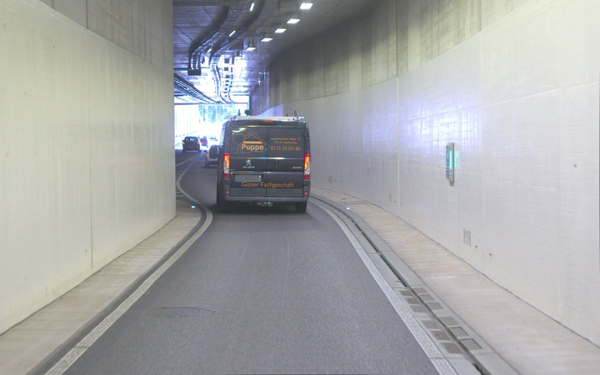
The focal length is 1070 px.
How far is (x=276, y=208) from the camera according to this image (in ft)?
77.6

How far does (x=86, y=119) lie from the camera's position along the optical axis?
12.5 meters

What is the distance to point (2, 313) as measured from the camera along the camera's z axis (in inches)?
350

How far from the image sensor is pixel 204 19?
30.9 meters

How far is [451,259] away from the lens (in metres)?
15.3

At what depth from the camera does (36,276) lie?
32.9 ft

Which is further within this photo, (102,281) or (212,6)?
(212,6)

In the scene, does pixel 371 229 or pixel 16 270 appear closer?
pixel 16 270

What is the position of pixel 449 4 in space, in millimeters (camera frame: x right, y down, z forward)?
(2389, -2803, 16874)

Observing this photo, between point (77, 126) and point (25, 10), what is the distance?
7.79 feet

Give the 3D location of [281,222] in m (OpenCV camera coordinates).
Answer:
(-0.35, 0.81, 22.49)

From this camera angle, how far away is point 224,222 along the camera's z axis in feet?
73.7

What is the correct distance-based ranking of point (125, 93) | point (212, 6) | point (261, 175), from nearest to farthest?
point (125, 93) → point (261, 175) → point (212, 6)

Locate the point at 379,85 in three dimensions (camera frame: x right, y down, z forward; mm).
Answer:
(2118, -2556, 27938)

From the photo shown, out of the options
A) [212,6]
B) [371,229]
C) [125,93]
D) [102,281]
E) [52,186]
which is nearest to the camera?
[52,186]

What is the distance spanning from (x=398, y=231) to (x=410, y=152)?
9.99ft

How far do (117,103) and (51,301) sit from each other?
4.59 metres

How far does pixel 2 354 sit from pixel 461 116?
29.4ft

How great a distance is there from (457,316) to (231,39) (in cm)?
2823

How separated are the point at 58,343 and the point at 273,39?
27.7 meters

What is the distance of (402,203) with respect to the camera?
24054 millimetres

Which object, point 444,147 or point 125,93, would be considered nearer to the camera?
point 125,93

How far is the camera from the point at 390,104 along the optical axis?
2600 centimetres
